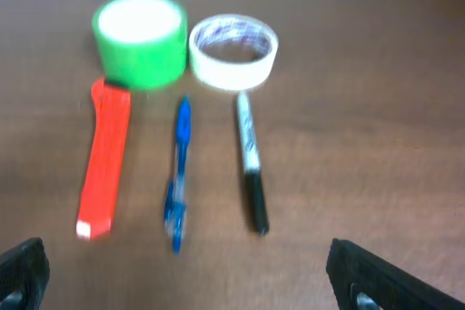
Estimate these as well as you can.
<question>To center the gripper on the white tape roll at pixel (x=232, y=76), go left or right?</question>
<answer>right</answer>
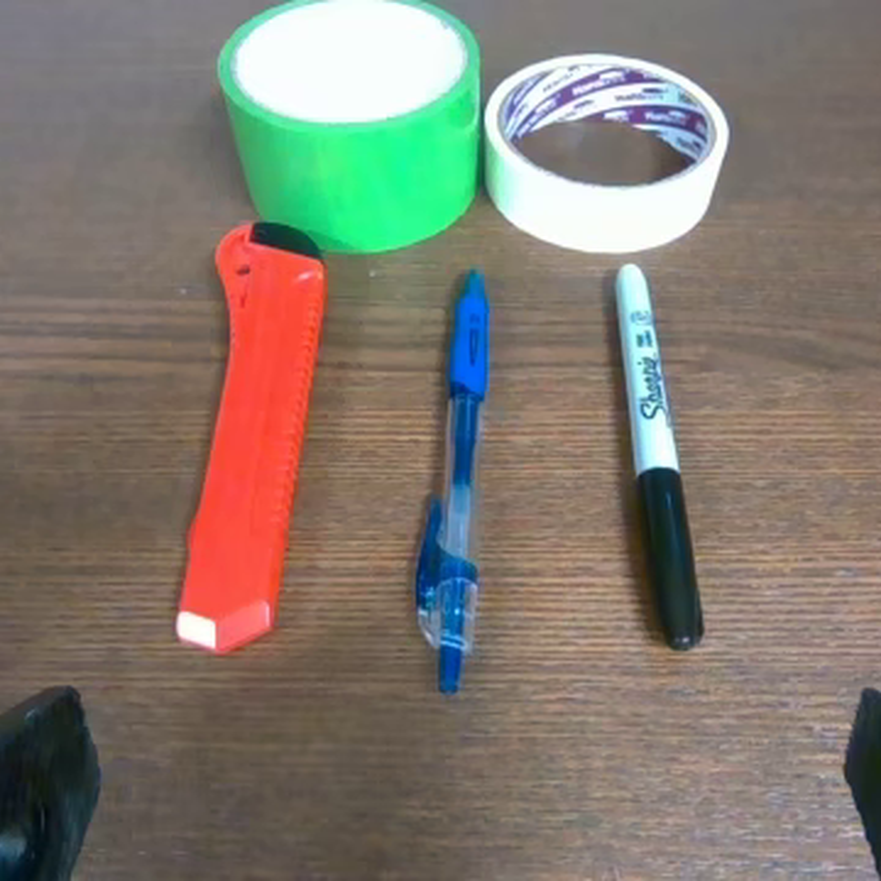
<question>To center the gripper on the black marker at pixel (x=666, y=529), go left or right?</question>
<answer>right</answer>
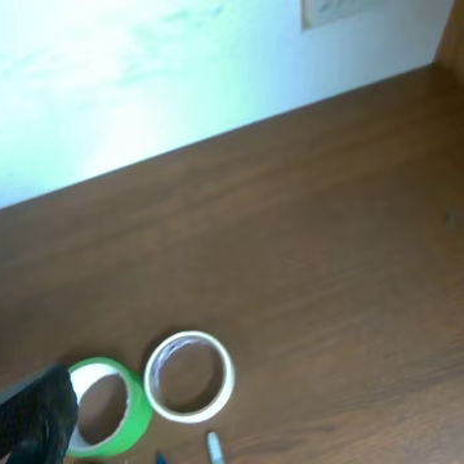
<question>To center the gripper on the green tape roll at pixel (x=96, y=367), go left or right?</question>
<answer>left</answer>
